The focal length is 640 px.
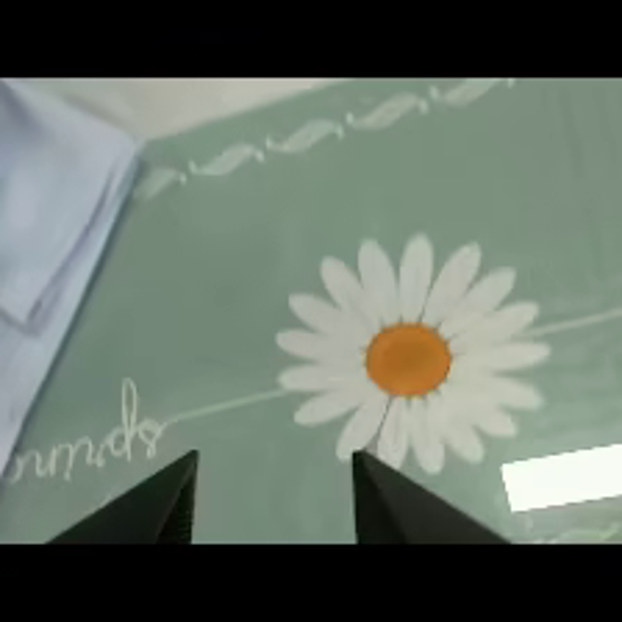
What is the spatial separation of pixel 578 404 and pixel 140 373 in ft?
0.75

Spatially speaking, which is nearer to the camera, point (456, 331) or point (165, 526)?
point (165, 526)

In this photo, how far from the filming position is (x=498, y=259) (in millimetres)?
315

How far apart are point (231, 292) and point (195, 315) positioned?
0.94 inches

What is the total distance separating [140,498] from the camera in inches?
6.07

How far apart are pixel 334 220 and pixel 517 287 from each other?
9.7 cm

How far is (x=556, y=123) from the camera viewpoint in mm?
303

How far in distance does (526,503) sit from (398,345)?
3.82 inches

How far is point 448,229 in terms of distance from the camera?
1.040 feet

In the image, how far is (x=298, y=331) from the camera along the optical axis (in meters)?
0.34

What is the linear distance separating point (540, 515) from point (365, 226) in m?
0.17

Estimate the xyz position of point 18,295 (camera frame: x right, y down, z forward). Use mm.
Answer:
(-141, -28, 356)

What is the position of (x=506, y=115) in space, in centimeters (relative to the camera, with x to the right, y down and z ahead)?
(11.4, -11.1, 30.7)

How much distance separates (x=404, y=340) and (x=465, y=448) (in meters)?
0.06

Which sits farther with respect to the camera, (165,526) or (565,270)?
(565,270)

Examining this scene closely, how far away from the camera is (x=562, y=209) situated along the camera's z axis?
0.31 m

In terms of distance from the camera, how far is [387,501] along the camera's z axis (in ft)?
0.52

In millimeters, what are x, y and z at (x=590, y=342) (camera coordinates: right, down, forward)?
(156, -1, 311)

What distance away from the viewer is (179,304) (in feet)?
1.14

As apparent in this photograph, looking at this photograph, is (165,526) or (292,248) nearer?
(165,526)

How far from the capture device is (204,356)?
349 mm
